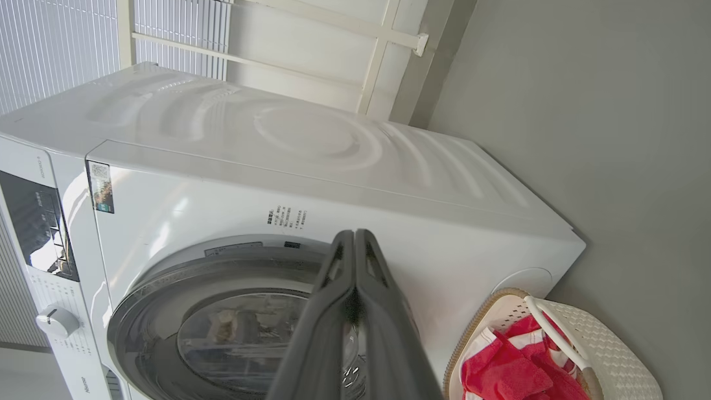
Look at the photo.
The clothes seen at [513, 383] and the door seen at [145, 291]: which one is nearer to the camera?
The door.
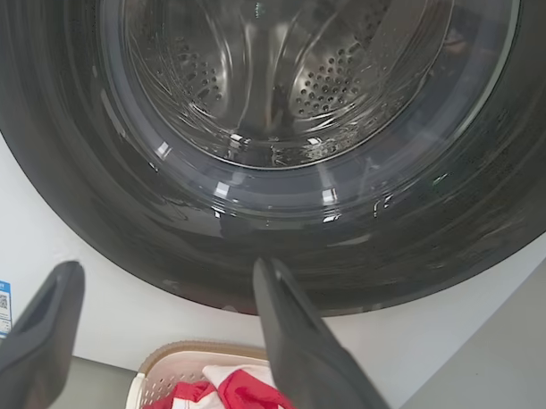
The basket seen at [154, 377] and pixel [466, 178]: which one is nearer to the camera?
Pixel [466, 178].
